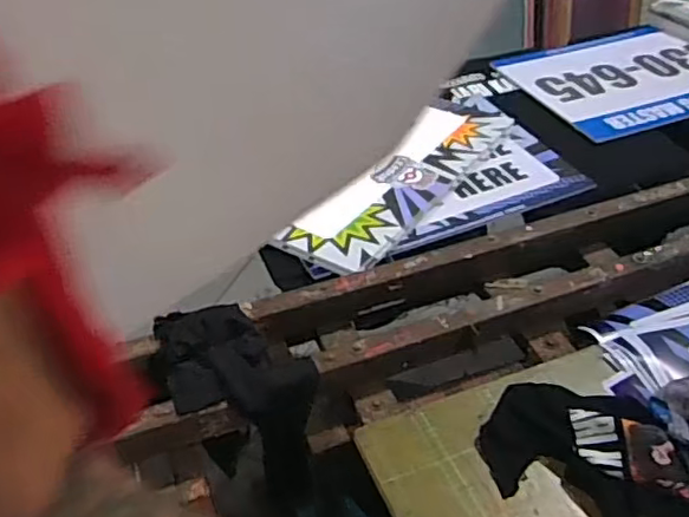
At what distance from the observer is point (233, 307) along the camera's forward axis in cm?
103.2

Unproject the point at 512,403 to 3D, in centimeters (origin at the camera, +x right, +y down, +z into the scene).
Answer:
(21.9, 18.9, 89.8)

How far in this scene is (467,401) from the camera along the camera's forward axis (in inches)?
37.46

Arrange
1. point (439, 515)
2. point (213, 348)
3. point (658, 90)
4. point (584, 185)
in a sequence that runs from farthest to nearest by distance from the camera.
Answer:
point (658, 90)
point (584, 185)
point (213, 348)
point (439, 515)

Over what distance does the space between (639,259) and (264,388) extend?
24.37 inches

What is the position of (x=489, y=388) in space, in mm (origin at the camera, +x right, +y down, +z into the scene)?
(204, 184, 972)

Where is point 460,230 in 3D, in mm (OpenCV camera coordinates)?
(201, -45, 1226)

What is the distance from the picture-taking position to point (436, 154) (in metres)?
1.390

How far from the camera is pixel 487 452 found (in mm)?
874

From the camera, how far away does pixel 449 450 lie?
87.9 centimetres

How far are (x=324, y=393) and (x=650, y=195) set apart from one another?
25.33 inches

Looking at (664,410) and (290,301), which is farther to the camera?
(290,301)

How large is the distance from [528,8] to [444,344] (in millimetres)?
2121

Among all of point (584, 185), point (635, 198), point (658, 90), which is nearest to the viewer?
point (635, 198)

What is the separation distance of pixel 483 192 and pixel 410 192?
139mm

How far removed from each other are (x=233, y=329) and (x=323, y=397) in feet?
0.536

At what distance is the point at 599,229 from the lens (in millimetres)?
1176

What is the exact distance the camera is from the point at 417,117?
1468 mm

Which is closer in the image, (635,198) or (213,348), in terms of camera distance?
(213,348)

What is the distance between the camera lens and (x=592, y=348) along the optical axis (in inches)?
39.66

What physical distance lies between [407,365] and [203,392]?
11.17 inches

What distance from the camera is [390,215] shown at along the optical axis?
4.072 feet

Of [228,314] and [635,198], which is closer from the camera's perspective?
[228,314]
